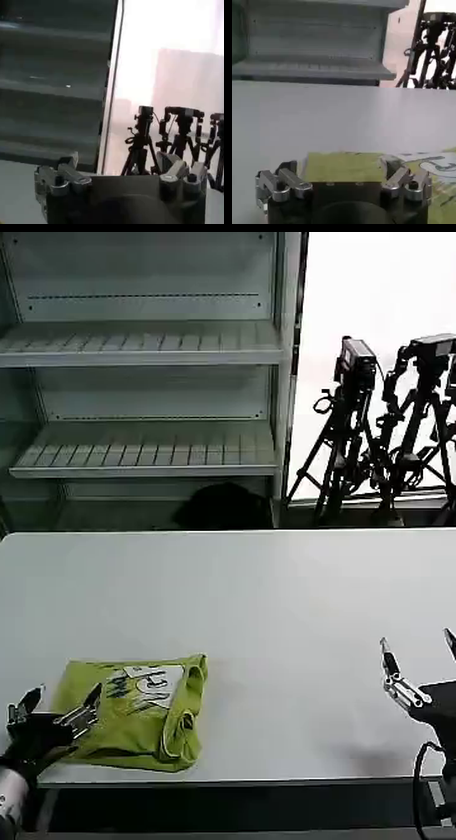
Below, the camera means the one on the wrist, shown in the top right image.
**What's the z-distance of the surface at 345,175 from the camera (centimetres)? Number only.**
27.5

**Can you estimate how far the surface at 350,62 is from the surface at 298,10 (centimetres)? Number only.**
46.3

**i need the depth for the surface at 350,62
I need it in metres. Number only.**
1.288

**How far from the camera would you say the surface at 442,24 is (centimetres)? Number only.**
115.0

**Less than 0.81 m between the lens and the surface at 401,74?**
nope

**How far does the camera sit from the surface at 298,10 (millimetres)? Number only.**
1250

